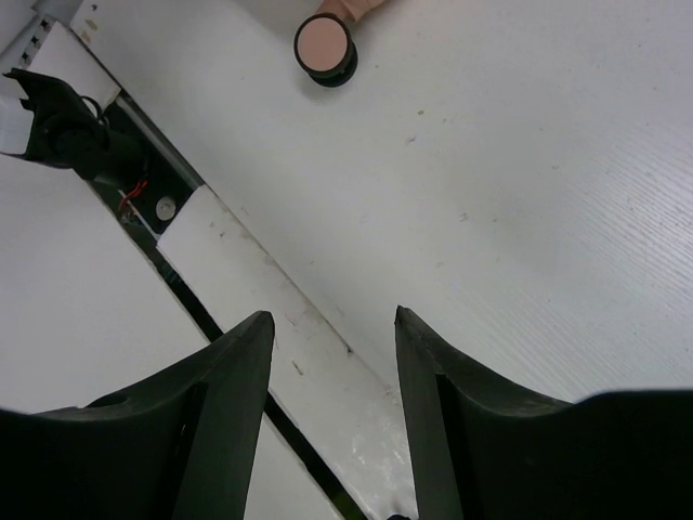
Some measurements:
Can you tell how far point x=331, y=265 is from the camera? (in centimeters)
42.1 cm
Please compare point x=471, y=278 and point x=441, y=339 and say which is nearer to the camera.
Point x=441, y=339
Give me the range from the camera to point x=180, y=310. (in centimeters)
50.4 cm
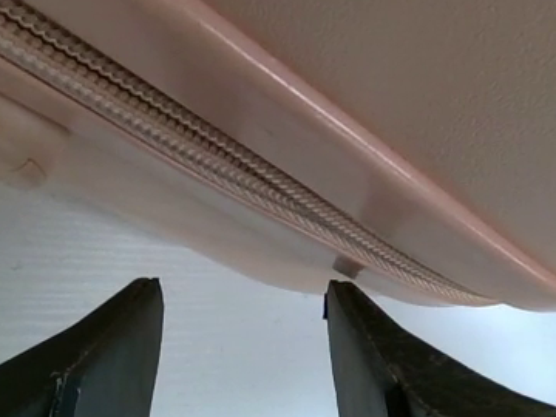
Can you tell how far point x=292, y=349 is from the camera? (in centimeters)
26.5 cm
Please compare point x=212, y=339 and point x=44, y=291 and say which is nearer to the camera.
Point x=44, y=291
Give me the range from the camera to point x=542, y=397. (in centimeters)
40.2 cm
